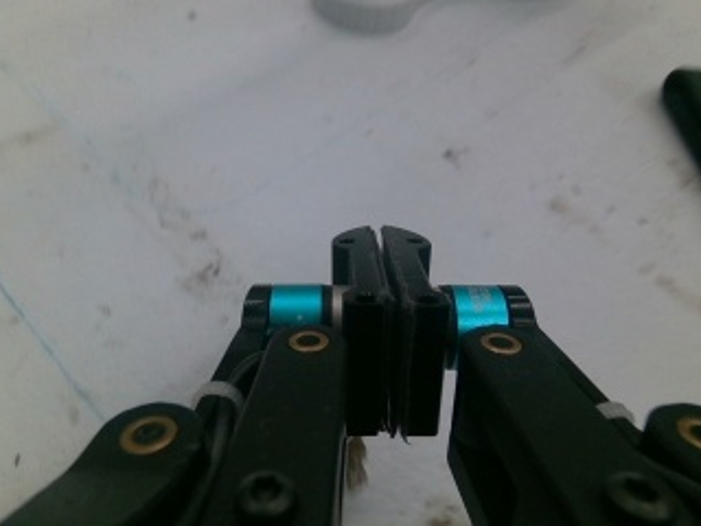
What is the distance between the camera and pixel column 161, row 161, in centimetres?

18.9 centimetres.

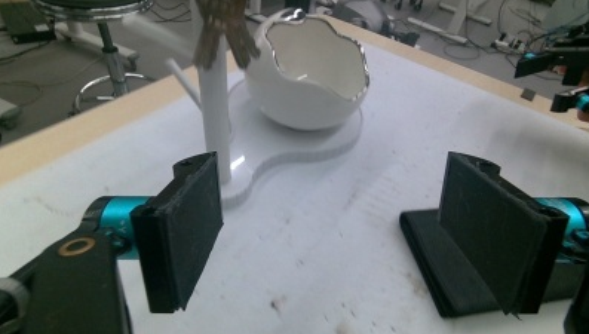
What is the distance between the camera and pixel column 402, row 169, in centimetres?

35.9 centimetres.

